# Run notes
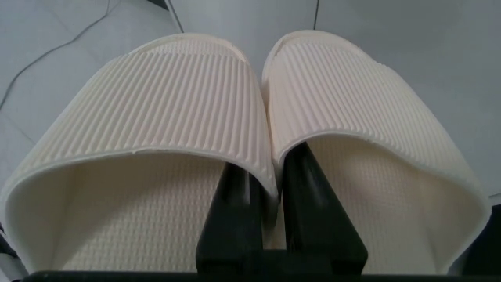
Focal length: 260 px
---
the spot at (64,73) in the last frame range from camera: 0.99 m
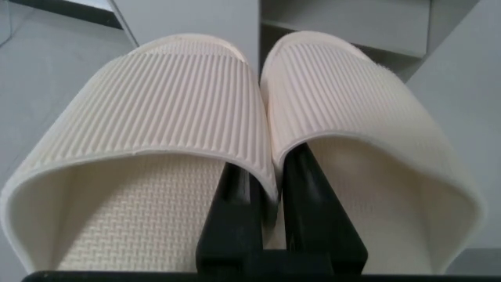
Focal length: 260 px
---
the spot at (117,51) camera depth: 0.84 m
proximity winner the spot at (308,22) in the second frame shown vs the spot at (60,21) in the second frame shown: the spot at (308,22) in the second frame shown
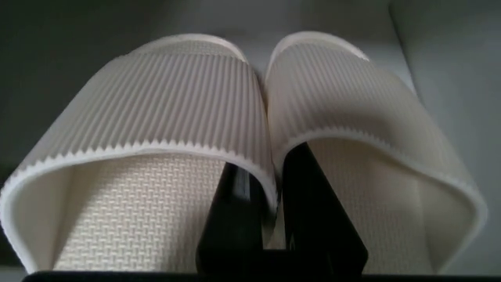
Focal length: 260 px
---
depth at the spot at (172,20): 0.22 m
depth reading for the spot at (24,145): 0.19 m
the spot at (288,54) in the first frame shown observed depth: 0.14 m
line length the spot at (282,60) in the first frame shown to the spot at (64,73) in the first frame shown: 1.14 m
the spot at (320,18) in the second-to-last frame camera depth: 0.49 m
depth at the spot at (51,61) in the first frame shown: 1.03 m
